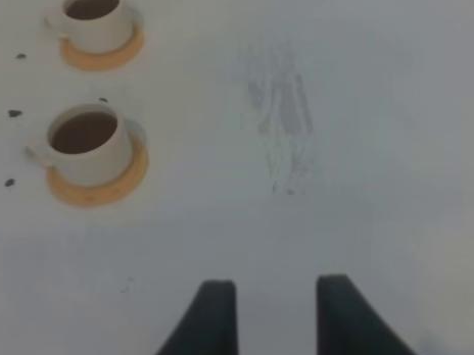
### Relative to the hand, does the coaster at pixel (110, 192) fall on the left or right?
left

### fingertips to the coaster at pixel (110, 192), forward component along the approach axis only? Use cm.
around 28.0cm

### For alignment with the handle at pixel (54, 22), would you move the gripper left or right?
left

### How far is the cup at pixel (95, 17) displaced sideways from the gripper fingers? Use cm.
left 12.9cm

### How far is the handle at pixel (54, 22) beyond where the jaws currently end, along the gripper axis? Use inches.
around 16.3in

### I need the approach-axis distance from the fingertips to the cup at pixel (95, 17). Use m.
around 0.423m

